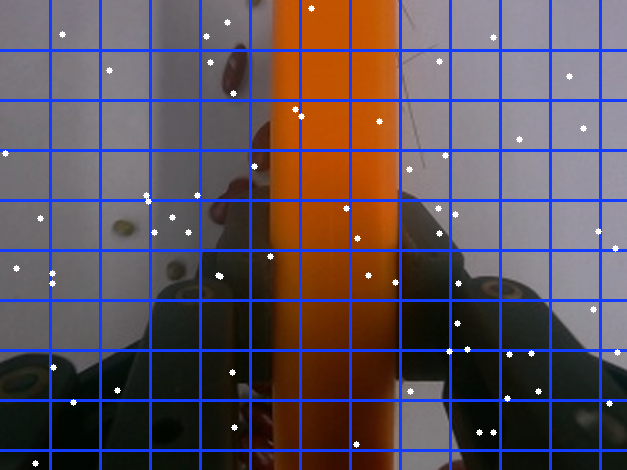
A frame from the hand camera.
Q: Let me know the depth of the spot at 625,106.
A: 20.3 cm from the camera.
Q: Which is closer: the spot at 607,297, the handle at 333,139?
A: Going with the handle at 333,139.
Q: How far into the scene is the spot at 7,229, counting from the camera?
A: It's roughly 10.4 cm from the lens.
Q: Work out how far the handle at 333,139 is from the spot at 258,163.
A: It's about 6.4 cm.
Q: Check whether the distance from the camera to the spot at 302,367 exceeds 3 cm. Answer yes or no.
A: Yes
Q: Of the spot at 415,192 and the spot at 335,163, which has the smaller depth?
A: Pretty sure it's the spot at 335,163.
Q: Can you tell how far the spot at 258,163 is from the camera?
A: About 13.0 cm.
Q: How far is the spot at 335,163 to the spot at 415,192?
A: Best guess: 9.1 cm.
